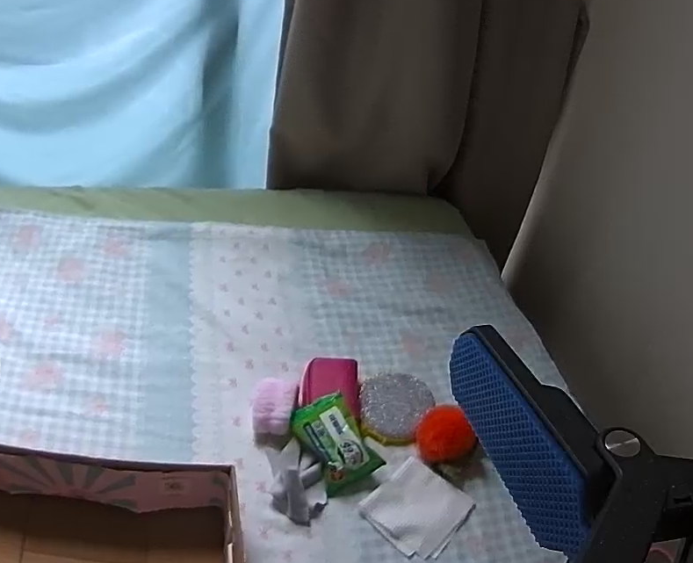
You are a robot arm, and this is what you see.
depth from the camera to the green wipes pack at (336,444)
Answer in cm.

Depth: 62.7 cm.

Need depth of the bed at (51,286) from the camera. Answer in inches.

Estimated at 29.8 in.

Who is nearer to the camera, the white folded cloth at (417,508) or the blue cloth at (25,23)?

The white folded cloth, by the look of it.

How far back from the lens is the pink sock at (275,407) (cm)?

That's 66.5 cm.

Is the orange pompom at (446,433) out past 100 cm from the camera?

no

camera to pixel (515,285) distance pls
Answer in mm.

I'd estimate 1226 mm.

